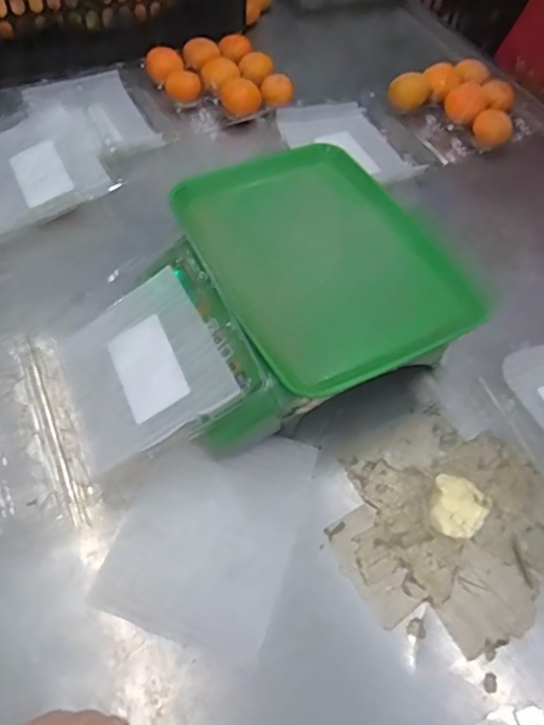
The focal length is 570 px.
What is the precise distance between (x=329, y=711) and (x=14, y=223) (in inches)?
25.02

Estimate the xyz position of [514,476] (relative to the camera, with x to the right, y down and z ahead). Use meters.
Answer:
(0.243, 0.114, 0.575)

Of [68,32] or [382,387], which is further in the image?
[68,32]

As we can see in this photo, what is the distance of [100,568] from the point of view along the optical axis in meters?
0.497

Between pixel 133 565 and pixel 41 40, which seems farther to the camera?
pixel 41 40

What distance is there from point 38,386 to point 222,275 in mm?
223

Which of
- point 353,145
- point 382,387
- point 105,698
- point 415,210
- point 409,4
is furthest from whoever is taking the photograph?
point 409,4

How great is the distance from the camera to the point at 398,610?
49.9cm

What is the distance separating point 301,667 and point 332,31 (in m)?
1.066

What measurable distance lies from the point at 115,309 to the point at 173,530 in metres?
0.231

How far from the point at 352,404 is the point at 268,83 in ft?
1.817

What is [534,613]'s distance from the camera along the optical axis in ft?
1.658

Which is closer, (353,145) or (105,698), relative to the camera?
(105,698)

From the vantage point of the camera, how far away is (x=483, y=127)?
33.85 inches

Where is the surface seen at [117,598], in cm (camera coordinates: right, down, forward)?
(-13.1, 20.0, 48.7)

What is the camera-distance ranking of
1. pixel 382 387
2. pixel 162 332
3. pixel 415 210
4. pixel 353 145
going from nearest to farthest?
pixel 162 332, pixel 382 387, pixel 415 210, pixel 353 145

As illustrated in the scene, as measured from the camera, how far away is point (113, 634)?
47.3cm

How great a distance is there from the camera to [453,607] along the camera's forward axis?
1.650ft

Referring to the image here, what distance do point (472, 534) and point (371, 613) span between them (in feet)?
0.408

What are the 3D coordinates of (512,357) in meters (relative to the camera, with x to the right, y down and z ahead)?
(0.262, -0.005, 0.626)

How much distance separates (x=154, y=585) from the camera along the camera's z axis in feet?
1.623

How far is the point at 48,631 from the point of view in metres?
0.472

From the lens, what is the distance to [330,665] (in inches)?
18.59
